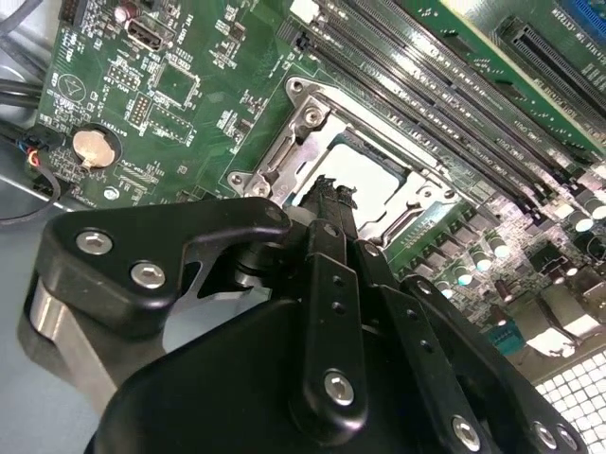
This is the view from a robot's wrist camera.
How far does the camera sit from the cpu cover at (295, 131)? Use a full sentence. The cpu cover at (295, 131) sits 0.173 m from the camera.
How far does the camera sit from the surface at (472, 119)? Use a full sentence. The surface at (472, 119) sits 0.168 m from the camera.
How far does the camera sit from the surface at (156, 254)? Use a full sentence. The surface at (156, 254) sits 0.075 m from the camera.
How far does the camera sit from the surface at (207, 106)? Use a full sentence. The surface at (207, 106) sits 0.172 m from the camera.
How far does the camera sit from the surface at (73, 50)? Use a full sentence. The surface at (73, 50) sits 0.161 m from the camera.
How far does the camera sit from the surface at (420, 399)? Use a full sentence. The surface at (420, 399) sits 0.069 m from the camera.
